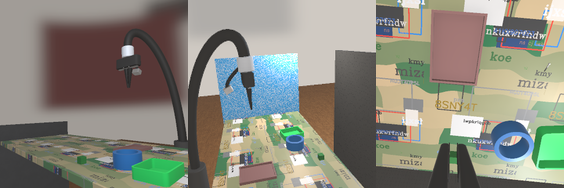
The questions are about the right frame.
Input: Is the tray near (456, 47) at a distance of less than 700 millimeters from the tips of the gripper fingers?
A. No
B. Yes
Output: B.
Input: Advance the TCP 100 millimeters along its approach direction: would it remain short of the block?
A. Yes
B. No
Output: A.
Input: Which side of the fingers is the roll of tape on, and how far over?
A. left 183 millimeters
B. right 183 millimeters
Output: B.
